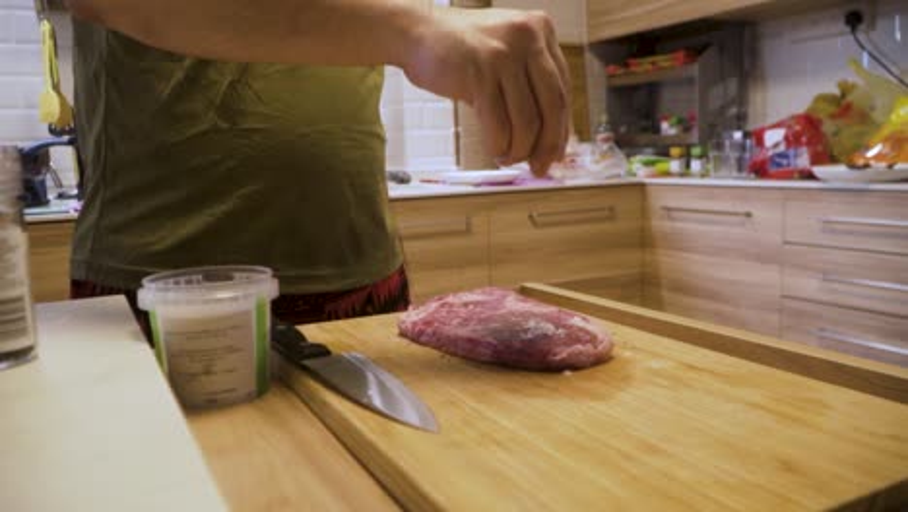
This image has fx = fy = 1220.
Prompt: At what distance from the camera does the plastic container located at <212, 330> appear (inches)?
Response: About 45.2 in from the camera.

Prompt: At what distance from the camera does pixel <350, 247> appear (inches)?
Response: About 54.8 in from the camera.

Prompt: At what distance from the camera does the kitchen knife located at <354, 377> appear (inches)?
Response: About 46.4 in from the camera.

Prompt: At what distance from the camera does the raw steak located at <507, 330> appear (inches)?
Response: About 49.5 in from the camera.

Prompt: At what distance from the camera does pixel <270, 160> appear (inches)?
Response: About 53.5 in from the camera.

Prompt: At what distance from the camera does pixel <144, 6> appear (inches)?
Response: About 44.8 in from the camera.

